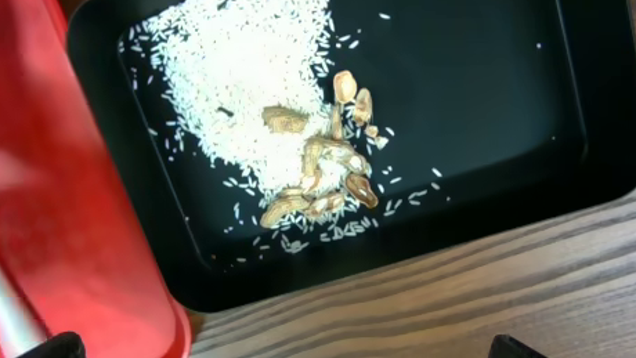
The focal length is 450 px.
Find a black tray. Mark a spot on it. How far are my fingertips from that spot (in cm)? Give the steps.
Where the fingertips would meet: pixel (283, 355), depth ≈ 9.5 cm
Black tray: pixel (510, 108), depth ≈ 25.7 cm
Forward = object depth - fingertip depth = 25.7 - 9.5 = 16.2 cm
Right of the fingertips ≈ 13.0 cm
Down from the fingertips ≈ -8.2 cm
Straight-line distance = √(forward² + right² + down²) = √(16.2² + 13.0² + (-8.2)²) = 22.3 cm
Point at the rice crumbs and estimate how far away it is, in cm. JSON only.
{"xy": [248, 68], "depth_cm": 26.3}
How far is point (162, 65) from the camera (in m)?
0.269
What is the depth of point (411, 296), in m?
0.292
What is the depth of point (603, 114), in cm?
24.2
